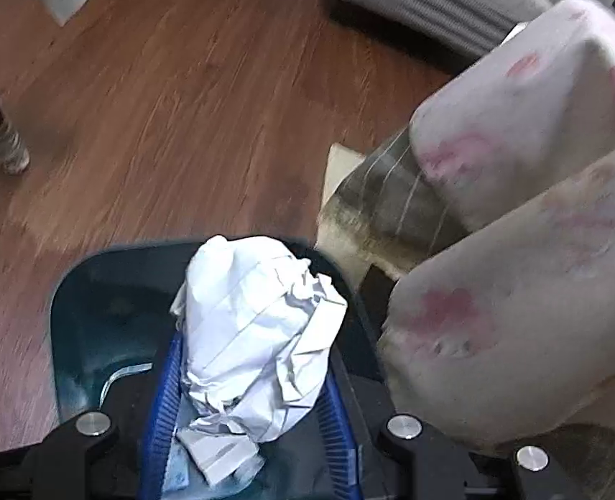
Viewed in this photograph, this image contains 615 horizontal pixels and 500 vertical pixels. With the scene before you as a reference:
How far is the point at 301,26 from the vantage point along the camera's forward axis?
40.76 inches

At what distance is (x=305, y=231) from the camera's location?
2.321 feet

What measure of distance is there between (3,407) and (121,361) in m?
0.17

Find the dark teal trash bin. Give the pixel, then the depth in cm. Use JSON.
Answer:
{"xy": [77, 322], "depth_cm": 30.2}

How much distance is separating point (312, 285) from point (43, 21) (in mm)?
983

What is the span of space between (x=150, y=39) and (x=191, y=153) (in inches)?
13.19

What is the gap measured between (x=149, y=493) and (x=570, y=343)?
0.22 m

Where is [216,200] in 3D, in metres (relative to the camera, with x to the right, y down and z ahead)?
(-0.141, -0.077, 0.675)

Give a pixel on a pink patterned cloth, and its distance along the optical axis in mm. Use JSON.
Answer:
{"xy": [609, 257], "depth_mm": 189}

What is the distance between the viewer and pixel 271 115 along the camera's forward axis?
0.82 metres

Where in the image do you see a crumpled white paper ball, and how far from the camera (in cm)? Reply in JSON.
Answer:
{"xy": [261, 329], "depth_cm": 10.1}

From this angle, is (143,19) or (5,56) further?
(143,19)

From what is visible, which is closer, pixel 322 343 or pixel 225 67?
pixel 322 343

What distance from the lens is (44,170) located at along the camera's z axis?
58.4cm

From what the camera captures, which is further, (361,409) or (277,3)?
(277,3)

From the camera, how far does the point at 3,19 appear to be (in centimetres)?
70.1

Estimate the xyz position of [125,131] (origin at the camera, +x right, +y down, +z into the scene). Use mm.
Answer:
(-302, -199, 676)

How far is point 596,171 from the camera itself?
19.4 cm

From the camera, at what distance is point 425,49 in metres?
1.21

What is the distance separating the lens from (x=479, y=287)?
10.06 inches
